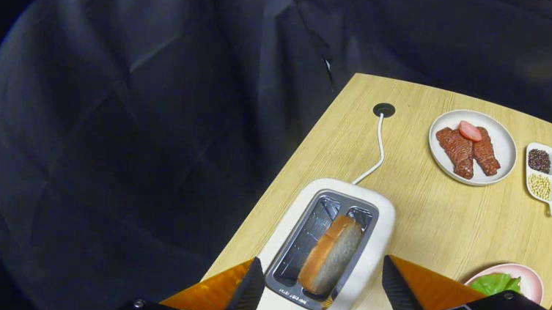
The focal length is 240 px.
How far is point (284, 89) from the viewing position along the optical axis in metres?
0.899

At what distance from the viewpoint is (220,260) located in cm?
43.3

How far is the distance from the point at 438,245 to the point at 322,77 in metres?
0.819

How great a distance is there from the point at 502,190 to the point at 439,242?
0.177 m

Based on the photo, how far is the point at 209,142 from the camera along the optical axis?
79.9cm

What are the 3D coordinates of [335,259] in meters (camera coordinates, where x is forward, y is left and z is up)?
(0.190, -0.049, -0.107)

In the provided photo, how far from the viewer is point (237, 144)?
888 millimetres

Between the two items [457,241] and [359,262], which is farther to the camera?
[457,241]

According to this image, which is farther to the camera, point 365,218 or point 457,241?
point 457,241

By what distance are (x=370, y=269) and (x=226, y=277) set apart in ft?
0.498

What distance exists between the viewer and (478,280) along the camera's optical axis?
0.212 m

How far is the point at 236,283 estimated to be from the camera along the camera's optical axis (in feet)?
0.354

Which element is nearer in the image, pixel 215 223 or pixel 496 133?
pixel 496 133

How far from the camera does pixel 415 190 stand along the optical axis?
379 mm

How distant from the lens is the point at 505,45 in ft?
1.045

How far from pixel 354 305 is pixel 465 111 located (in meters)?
0.495

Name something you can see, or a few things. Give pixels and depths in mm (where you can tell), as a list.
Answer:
- pink plate (531, 282)
- wooden table (454, 234): 296 mm
- white plate (499, 143): 338 mm
- white toaster (374, 244): 209 mm

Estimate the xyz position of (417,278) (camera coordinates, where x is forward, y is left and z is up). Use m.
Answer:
(0.092, -0.069, -0.073)
